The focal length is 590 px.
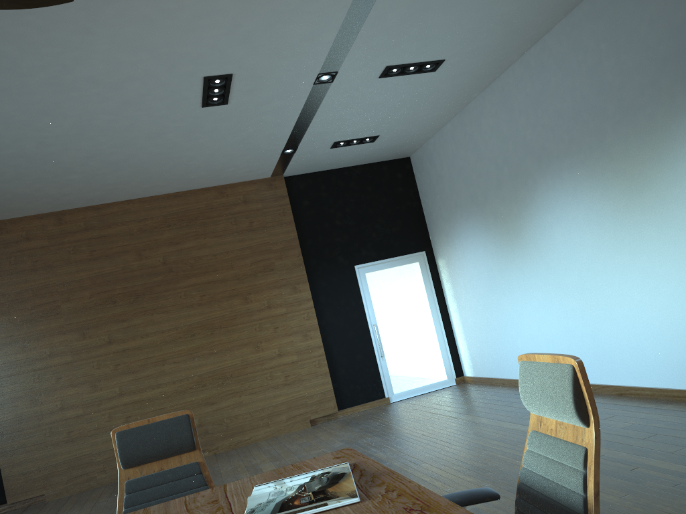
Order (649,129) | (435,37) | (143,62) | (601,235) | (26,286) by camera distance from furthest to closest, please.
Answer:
(26,286) > (601,235) > (435,37) > (649,129) > (143,62)

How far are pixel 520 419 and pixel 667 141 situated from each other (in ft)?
9.54

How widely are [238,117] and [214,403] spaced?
4.03m

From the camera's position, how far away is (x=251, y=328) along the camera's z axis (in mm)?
8509

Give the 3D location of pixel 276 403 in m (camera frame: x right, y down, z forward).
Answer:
(-0.95, 1.70, 8.47)

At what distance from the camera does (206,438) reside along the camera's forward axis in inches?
322

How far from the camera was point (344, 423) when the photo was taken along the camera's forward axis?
8.14 m

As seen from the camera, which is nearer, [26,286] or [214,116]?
[214,116]

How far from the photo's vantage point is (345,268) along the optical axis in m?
9.08

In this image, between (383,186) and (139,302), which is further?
(383,186)

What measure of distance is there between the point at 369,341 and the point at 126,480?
20.8 feet

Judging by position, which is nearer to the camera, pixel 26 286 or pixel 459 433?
pixel 459 433

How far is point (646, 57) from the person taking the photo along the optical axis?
16.1 ft

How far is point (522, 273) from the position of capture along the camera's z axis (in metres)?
7.24

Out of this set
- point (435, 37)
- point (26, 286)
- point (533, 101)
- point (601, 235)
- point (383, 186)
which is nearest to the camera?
point (435, 37)

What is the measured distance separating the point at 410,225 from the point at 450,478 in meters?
5.44

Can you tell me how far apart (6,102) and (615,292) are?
5691 mm

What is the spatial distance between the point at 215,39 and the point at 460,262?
5178 mm

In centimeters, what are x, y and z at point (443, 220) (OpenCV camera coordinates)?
(151, -96, 896)

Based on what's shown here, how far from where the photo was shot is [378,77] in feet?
19.9

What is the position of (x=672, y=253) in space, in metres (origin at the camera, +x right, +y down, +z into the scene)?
(2.80, -0.26, 5.04)

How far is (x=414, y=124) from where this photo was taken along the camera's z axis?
26.1 feet

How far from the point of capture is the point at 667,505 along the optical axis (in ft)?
10.5
